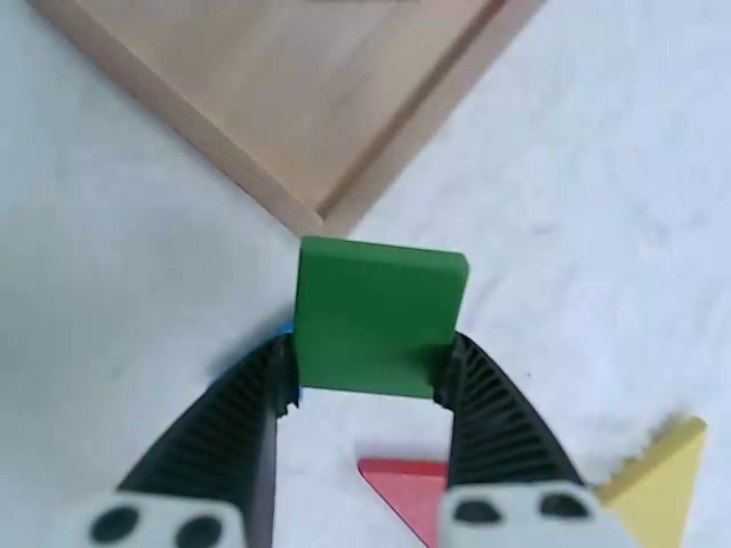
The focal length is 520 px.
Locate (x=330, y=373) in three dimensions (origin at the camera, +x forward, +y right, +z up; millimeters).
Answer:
(126, -7, -26)

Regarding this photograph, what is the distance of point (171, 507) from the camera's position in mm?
74

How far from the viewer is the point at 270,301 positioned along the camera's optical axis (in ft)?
0.62

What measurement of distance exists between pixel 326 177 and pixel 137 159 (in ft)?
0.21

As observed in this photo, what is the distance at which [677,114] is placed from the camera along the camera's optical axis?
18.2cm

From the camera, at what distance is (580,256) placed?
0.630 feet

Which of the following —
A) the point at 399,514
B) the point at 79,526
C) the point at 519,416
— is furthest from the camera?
the point at 399,514

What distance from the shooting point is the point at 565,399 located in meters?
0.20

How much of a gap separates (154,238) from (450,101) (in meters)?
0.11

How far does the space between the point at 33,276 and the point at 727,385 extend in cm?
26.6

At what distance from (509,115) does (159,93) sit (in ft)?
0.39

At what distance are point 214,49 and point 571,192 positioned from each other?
0.433 ft

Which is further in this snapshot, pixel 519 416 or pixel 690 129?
pixel 690 129

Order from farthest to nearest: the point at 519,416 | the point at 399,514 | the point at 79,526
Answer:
the point at 399,514
the point at 519,416
the point at 79,526

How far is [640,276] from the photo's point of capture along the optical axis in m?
0.20

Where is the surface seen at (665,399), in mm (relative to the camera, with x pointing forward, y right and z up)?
(207, 122, -53)

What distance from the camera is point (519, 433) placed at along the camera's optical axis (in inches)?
3.65

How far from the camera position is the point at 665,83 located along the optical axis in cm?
17.9

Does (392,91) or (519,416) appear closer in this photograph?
(519,416)

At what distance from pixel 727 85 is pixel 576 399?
126 millimetres

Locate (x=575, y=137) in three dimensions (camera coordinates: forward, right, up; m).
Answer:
(0.182, 0.076, 0.045)

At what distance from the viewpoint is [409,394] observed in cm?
12.7

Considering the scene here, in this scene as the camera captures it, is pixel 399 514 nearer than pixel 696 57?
No
